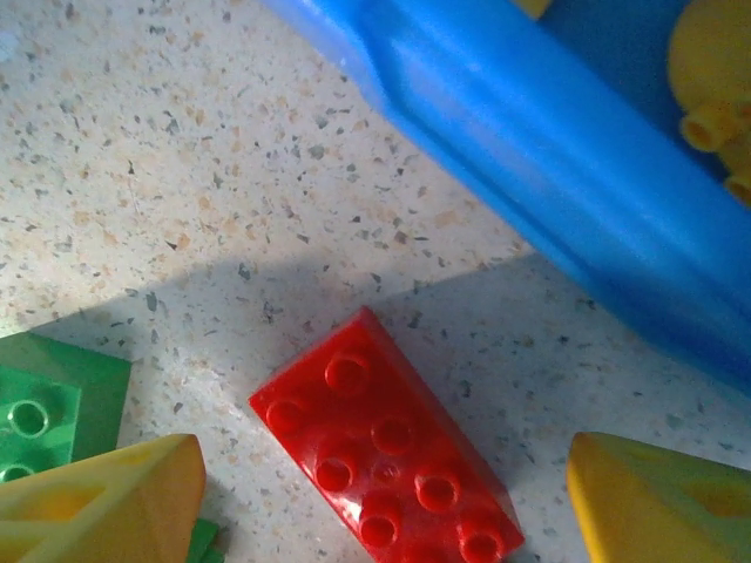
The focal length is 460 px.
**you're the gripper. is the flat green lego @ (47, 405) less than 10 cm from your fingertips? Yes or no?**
yes

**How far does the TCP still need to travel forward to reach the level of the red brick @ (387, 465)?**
approximately 0.5 cm

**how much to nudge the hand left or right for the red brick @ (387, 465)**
0.1 cm to the right

